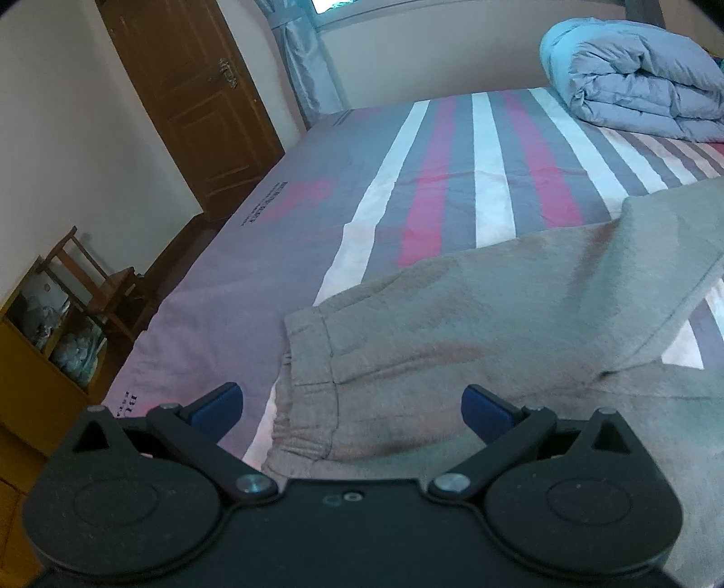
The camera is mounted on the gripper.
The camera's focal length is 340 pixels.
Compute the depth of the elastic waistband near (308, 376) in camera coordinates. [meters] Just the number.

0.35

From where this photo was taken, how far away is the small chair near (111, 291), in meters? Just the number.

1.43

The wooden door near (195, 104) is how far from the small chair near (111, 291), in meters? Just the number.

1.20

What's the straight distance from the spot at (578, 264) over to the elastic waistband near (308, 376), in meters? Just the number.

0.34

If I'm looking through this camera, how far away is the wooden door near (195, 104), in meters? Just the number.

1.60

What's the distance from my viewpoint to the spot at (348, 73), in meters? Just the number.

1.36

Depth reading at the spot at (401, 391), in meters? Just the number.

0.30

